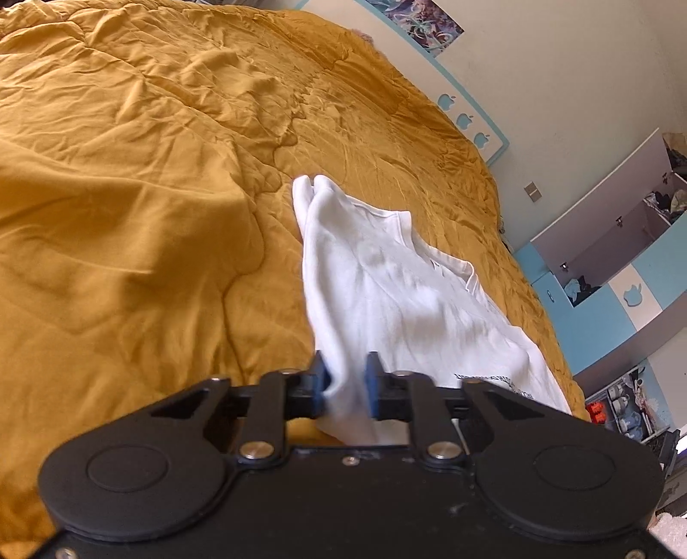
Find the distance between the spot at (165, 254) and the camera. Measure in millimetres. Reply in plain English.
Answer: Relative to the camera, the spot at (165, 254) sits at a depth of 128 millimetres.
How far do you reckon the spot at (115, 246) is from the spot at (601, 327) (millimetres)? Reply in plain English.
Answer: The estimated distance from the spot at (601, 327) to the spot at (115, 246) is 2100 millimetres.
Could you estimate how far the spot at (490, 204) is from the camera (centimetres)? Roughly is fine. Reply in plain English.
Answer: The spot at (490, 204) appears at a camera distance of 157 centimetres.
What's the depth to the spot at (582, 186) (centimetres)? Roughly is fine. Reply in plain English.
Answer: The spot at (582, 186) has a depth from the camera of 188 centimetres.
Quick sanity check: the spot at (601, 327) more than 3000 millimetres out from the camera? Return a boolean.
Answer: false
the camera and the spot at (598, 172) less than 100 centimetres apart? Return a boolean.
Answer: false
